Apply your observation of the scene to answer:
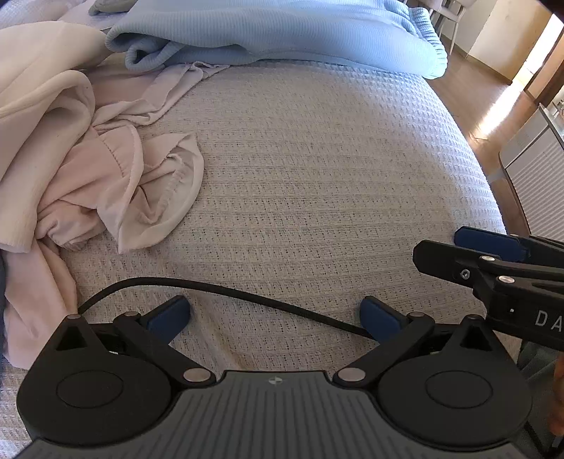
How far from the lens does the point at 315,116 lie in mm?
177

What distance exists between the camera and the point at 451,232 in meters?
0.164

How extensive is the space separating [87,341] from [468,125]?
1539 millimetres

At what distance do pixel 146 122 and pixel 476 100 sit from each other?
6.526 ft

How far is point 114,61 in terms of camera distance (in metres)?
0.162

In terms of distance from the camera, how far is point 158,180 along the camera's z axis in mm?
144

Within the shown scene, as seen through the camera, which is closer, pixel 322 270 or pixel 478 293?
pixel 478 293

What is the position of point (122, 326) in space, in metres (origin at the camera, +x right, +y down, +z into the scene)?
(-0.053, 0.032, 0.078)

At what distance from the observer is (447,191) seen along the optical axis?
0.568 ft

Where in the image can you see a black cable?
(225, 291)

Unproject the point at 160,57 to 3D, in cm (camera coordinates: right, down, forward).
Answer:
(-8.3, -13.0, 14.7)

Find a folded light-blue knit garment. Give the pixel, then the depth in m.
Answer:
(282, 31), 0.152 m

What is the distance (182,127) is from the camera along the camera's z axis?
0.519 feet

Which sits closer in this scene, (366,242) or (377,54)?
(366,242)

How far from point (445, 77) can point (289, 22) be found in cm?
180.1

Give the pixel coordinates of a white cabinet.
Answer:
(539, 169)

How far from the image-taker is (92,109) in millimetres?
145

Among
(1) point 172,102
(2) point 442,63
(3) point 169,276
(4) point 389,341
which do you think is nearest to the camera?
(4) point 389,341

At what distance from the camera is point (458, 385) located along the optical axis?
4.7 cm
